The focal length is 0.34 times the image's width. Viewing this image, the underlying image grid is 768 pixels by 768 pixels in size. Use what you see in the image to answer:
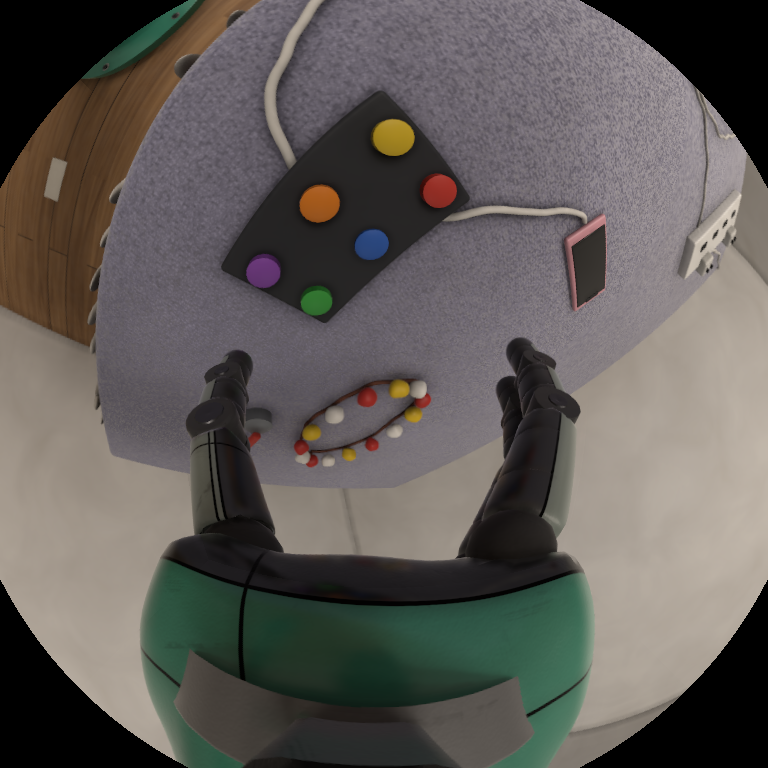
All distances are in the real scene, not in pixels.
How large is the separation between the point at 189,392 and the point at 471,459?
119.2 cm

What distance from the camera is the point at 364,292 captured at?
0.747ft

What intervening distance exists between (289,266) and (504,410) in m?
0.17

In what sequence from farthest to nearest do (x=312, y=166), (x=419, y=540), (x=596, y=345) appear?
(x=419, y=540), (x=596, y=345), (x=312, y=166)

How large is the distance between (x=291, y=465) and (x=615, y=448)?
1.19 m

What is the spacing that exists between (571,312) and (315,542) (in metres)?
1.56

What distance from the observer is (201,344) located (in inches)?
8.51

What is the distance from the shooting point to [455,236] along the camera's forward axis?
19.7 cm

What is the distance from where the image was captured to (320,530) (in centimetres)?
134.8

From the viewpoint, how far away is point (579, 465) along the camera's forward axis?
83.8 centimetres

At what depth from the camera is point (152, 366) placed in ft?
0.69

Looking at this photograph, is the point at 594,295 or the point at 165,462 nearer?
the point at 594,295

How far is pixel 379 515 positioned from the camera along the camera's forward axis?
142.1 centimetres

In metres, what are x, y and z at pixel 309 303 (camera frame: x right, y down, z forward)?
(-0.060, -0.065, 0.197)

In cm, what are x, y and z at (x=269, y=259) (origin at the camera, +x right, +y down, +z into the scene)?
(-8.1, -8.8, 15.7)

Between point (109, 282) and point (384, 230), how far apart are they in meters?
0.24

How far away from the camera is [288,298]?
0.646 ft

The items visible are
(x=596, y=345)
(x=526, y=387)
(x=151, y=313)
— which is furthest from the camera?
(x=596, y=345)

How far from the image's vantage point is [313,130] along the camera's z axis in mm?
103

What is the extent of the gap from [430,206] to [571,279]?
233 millimetres

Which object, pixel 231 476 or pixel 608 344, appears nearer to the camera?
pixel 231 476

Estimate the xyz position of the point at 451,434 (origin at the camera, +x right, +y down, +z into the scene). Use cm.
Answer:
(16.8, 12.6, 62.5)

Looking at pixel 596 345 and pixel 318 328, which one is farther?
pixel 596 345
